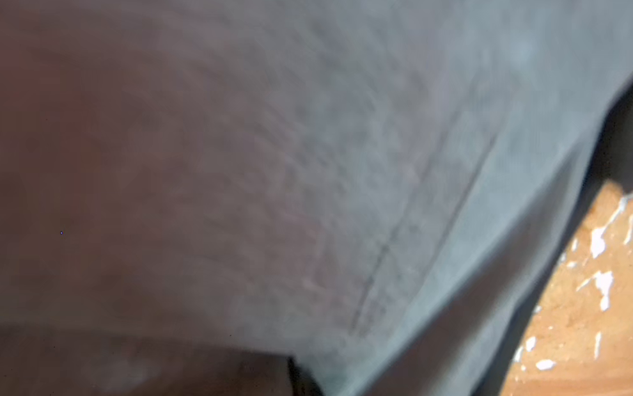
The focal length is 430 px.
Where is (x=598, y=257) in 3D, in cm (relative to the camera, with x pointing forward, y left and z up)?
(21.8, -12.9, -2.5)

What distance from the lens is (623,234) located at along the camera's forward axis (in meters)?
0.224

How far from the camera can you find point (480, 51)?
9.2 centimetres

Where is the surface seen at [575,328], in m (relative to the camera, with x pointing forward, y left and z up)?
(0.228, -0.124, -0.059)

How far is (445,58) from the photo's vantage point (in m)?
0.087

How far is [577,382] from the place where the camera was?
0.831 feet

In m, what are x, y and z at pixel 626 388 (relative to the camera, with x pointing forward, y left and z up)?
(0.303, -0.194, -0.112)

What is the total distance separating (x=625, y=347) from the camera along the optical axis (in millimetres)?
276

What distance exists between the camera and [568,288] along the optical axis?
0.209 m

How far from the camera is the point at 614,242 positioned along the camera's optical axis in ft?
0.726

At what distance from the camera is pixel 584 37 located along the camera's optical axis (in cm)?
11.7

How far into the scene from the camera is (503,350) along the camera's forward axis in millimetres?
186
